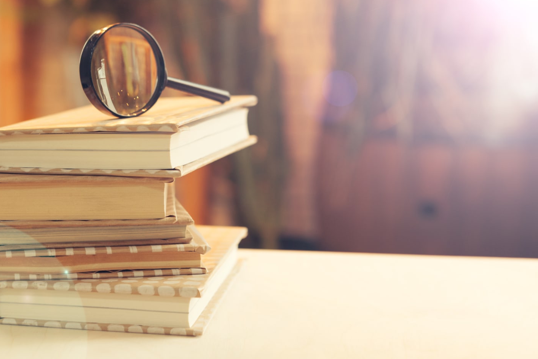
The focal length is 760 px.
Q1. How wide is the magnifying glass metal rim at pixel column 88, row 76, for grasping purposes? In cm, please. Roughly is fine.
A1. 7 cm.

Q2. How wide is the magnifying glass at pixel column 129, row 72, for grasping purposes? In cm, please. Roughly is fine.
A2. 7 cm.

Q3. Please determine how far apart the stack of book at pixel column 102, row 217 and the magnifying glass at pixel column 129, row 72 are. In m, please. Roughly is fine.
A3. 0.13 m.

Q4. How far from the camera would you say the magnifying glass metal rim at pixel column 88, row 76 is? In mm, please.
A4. 573 mm.

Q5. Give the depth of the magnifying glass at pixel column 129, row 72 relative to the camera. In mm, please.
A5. 610 mm.

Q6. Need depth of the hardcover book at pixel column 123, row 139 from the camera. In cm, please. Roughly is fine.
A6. 54 cm.

